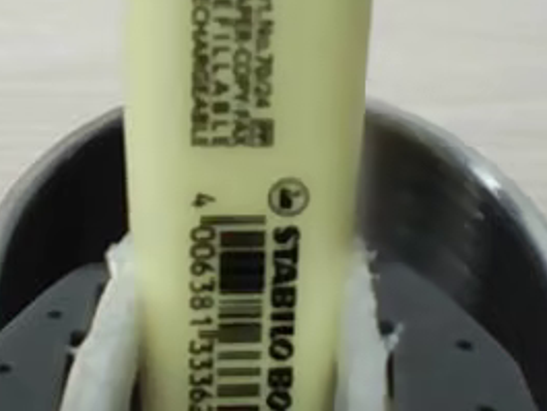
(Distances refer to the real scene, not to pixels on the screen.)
Q: distance between the spot at pixel (339, 19) and the spot at pixel (273, 213)?
Answer: Roughly 27 mm.
I want to know how far the spot at pixel (205, 91) is from the spot at pixel (172, 25).
Answer: Roughly 10 mm.
Measure how far the spot at pixel (316, 110) and the spot at pixel (320, 164) are from each other.
Answer: Roughly 8 mm.
distance from camera to the spot at pixel (320, 164)?
Answer: Roughly 103 mm.
